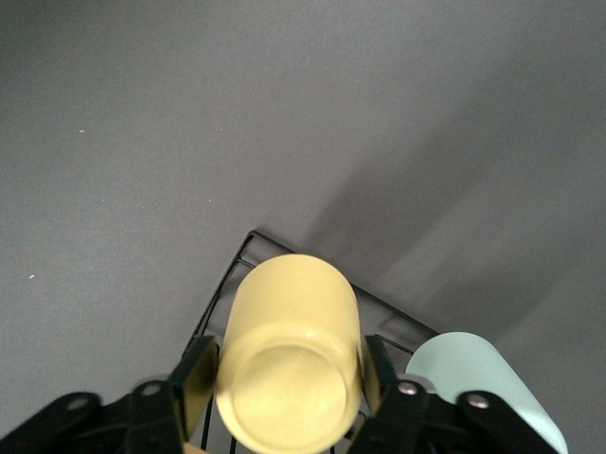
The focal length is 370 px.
Input: What's the z-distance of the yellow cup from the camera in centimetres?
Output: about 14.5 centimetres
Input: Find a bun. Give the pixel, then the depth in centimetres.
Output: can't see any bun
Input: what is distance of pixel 384,270 to the camera
(Unit: centimetres)
Output: about 32.8 centimetres
